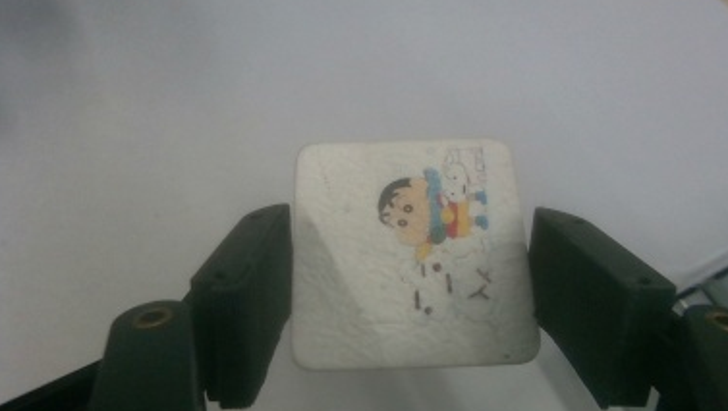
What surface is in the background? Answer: A plain, pale whitish-grey surface.
Depth estimate for the white square cartoon-printed card at x=408, y=255, please. Answer: about 0.090 meters
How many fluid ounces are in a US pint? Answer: 16 US fluid ounces.
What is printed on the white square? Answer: It has a cartoon of a dark-haired child with a white animal, plus some dark characters.
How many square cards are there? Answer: There is one square card.
